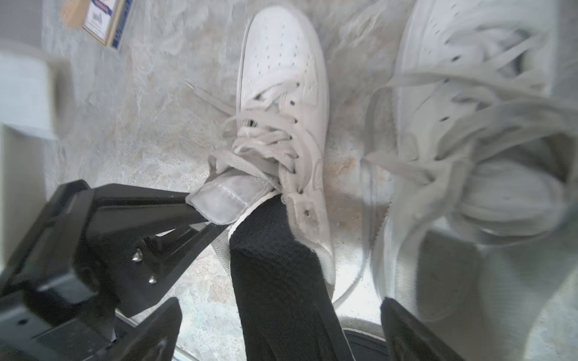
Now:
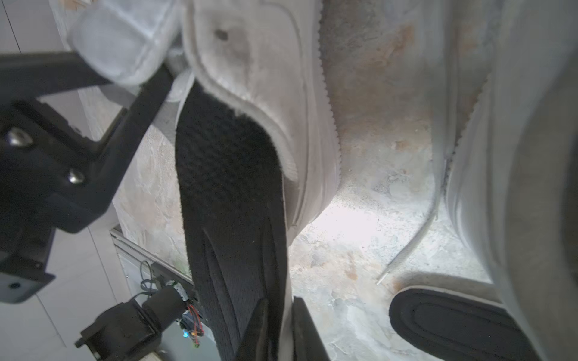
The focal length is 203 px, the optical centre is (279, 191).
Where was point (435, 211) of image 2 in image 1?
[362, 274]
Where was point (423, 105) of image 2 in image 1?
[357, 204]
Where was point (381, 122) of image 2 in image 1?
[332, 207]
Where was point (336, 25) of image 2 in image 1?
hidden
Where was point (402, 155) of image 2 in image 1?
[342, 232]
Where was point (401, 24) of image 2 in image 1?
[349, 154]
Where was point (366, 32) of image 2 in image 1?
[329, 151]
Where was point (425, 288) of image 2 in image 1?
[349, 330]
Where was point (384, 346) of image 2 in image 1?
out of view
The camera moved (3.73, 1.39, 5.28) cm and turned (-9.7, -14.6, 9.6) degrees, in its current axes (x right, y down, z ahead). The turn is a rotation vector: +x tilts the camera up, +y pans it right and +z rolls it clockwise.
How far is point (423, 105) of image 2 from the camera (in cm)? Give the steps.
Same point in image 1: (357, 204)
Lens distortion: small, but non-square pixels can throw off triangulation
Depth by eye ≈ 13.8 cm
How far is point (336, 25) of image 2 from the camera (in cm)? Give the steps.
Same point in image 1: hidden, so can't triangulate
Depth by eye ≈ 15.2 cm
